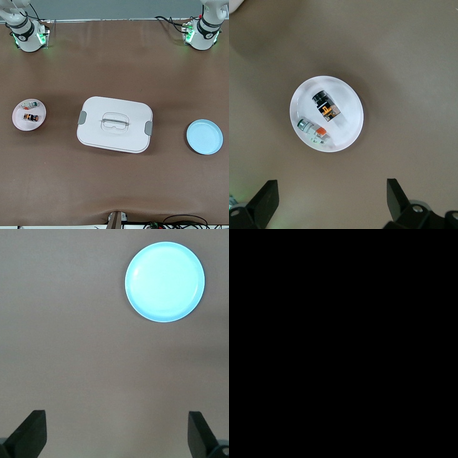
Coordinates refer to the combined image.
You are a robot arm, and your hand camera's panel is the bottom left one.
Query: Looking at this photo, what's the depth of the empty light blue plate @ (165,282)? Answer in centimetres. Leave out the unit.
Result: 56.4
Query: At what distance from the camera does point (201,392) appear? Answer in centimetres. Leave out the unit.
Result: 62.3
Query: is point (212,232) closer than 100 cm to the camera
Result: Yes.
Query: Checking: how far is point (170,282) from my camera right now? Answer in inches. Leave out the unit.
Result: 22.1
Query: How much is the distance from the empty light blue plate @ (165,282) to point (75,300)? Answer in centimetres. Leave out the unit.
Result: 22.9
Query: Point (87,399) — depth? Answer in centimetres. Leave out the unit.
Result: 67.7
